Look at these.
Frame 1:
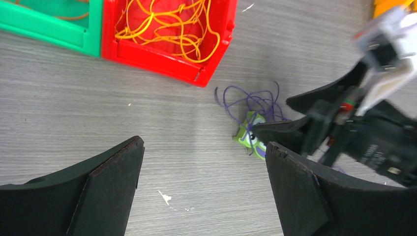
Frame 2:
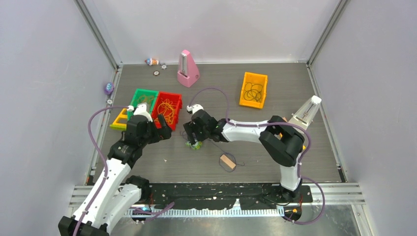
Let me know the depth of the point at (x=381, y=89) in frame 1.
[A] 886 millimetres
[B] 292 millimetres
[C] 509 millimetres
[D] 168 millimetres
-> D
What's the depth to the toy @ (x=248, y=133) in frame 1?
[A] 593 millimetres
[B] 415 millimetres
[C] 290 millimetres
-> C
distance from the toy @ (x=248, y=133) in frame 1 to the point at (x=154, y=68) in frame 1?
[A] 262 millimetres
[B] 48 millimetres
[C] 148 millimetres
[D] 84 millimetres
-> C
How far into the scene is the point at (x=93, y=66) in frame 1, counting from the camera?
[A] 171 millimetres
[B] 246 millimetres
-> B
